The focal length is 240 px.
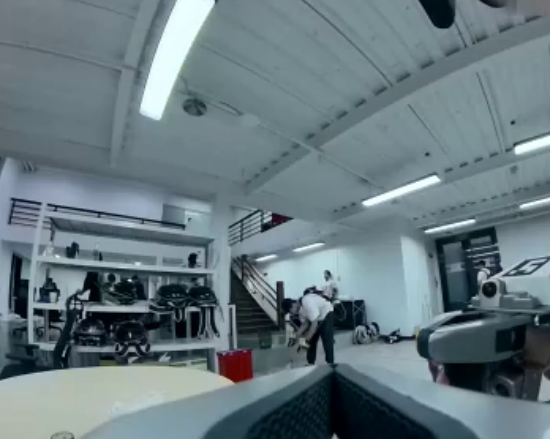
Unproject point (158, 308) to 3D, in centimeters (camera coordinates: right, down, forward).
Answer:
(-118.1, 84.1, 225.1)

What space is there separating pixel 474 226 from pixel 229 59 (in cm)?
543.1

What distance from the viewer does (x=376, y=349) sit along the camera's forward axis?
371.6 centimetres

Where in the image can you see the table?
(26, 412)

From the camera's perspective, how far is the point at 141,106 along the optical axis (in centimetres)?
179.7

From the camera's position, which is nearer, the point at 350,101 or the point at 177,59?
the point at 177,59

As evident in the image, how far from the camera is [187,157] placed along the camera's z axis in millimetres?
3206

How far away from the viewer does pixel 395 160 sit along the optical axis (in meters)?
2.984

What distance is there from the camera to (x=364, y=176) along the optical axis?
324.4 cm

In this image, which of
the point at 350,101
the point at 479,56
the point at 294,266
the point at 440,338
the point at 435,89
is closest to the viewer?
the point at 440,338

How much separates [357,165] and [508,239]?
406.0 cm

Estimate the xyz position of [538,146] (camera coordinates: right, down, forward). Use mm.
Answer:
(2785, -964, 1604)

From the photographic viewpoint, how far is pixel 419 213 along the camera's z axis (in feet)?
15.427

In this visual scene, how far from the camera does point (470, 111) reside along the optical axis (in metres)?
1.901

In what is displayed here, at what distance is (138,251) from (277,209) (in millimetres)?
5554

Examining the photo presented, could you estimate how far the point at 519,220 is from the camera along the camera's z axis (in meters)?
3.516

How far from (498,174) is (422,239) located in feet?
7.753

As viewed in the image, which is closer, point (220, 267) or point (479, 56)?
point (479, 56)
